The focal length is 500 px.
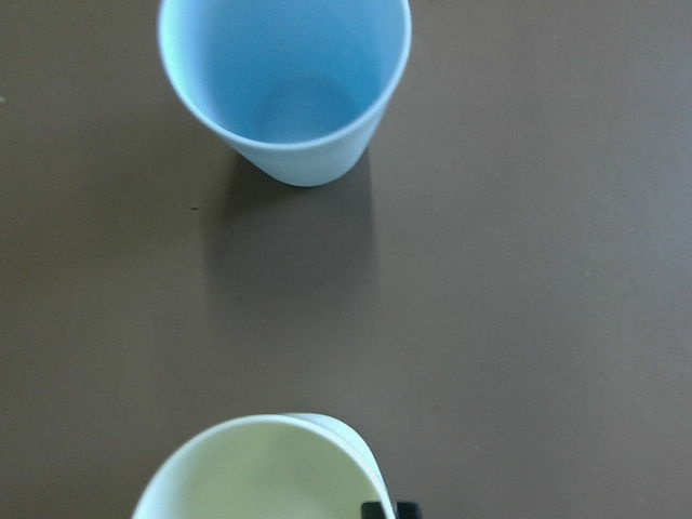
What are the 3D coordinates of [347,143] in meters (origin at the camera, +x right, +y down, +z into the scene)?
(0.000, -0.037, 0.160)

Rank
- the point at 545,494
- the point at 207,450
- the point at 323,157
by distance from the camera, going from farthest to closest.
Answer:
the point at 545,494 → the point at 207,450 → the point at 323,157

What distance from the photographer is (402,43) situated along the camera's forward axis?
0.500 ft

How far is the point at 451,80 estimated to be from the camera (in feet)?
0.779

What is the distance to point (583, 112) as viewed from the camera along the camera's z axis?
23.6 centimetres

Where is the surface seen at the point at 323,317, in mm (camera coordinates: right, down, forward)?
(-11, 27, 223)

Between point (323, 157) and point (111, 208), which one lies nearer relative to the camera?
point (323, 157)

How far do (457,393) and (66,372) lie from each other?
17.3 cm

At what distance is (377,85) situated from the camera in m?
0.191

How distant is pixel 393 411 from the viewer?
0.717 ft

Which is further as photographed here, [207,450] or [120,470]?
[120,470]

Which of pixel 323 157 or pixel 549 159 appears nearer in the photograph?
pixel 323 157

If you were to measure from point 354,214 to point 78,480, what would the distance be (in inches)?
6.56

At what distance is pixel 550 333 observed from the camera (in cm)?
22.3

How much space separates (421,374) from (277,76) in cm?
14.8

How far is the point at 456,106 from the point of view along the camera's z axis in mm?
236

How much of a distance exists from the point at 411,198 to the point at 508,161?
4.9cm

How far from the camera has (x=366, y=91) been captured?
8.36 inches

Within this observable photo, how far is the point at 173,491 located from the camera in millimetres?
185

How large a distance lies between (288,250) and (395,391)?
0.079 m

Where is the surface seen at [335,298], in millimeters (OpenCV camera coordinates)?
(-5, 18, 224)

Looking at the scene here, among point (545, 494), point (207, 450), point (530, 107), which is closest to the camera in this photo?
point (207, 450)
